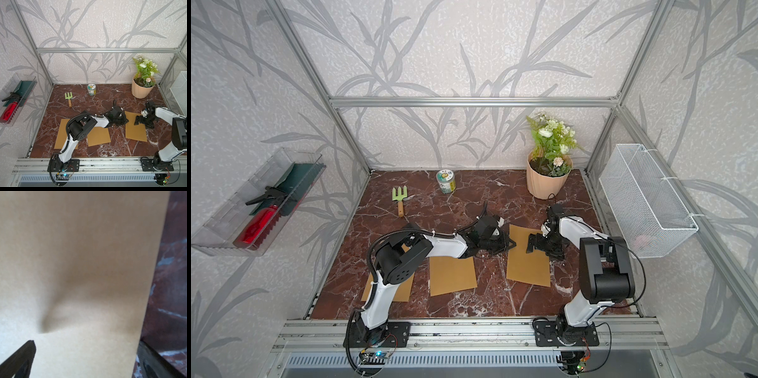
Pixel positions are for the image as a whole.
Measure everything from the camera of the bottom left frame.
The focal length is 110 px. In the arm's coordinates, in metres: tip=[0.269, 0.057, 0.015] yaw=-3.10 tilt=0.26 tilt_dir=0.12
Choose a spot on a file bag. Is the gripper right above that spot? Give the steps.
File bag: at (67, 247)
Spot straight below the gripper: (87, 338)
Offset right in the picture ≈ -0.015 m
Offset up in the picture ≈ 0.077 m
Picture right, in the arm's axes = (cos(yaw), sin(yaw)) = (cos(-3.10), sin(-3.10)) = (-0.999, -0.042)
Picture up, in the arm's axes = (-sin(yaw), cos(yaw)) = (0.042, -0.999)
Move = offset right · picture right + offset up · picture up = -0.015 · (-0.999, -0.042) + 0.077 · (0.042, -0.999) = (0.018, -0.076) m
New position = tip + move = (0.269, 0.057) + (0.018, -0.076) = (0.287, -0.019) m
Distance to move = √(0.018² + (-0.076)²) = 0.078 m
Lined up (within 0.02 m)? 0.078 ≥ 0.02, so no
